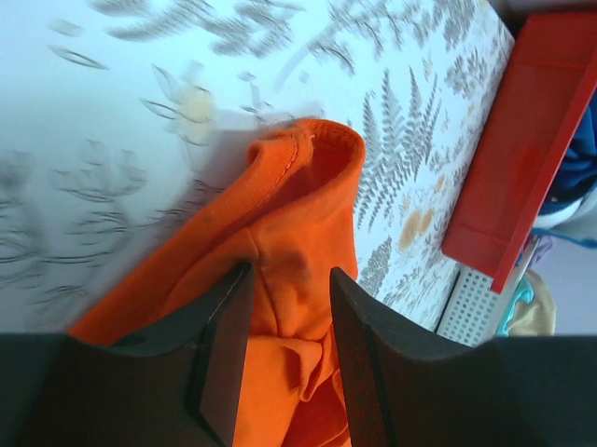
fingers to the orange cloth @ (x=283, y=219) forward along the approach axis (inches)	0.2
